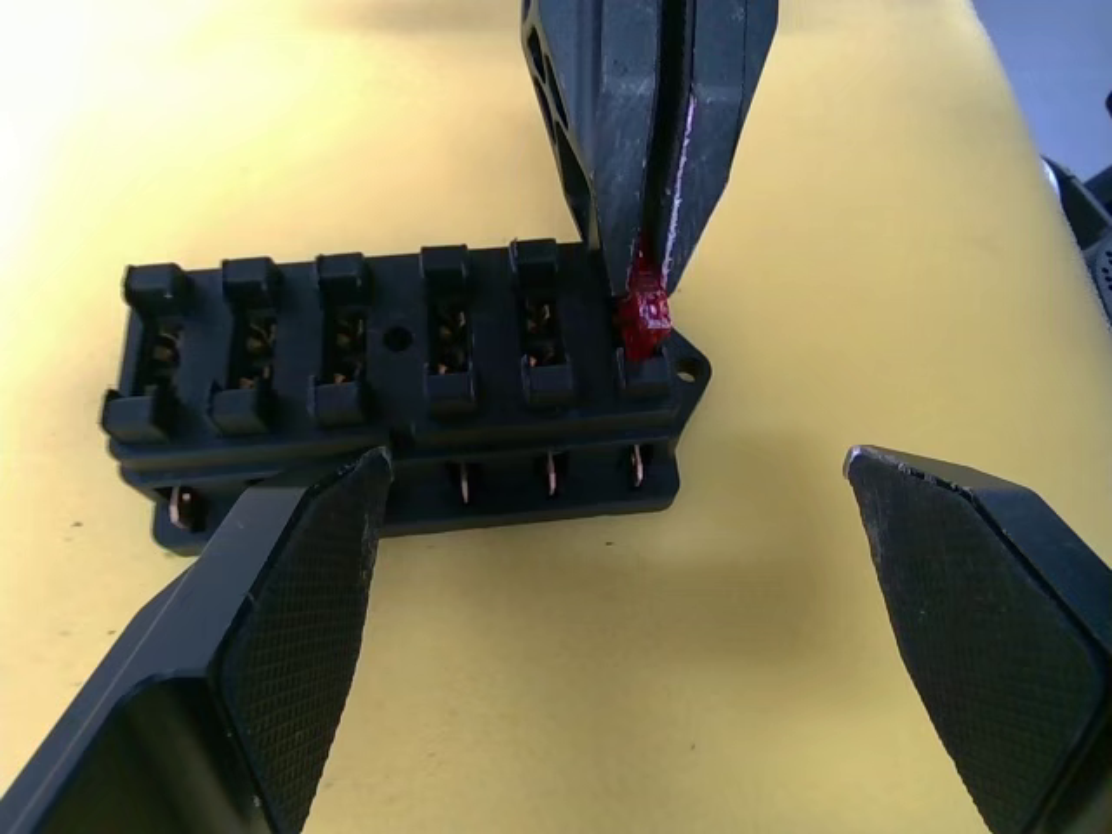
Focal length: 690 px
From the camera, how far is the red fuse seen at <640, 317>? Reply in plain English.
=> It's about 10.3 centimeters away.
Okay, and how long is the red fuse seen at <640, 317>? Reply in plain English.
=> I'd put the red fuse seen at <640, 317> at 1.5 centimeters.
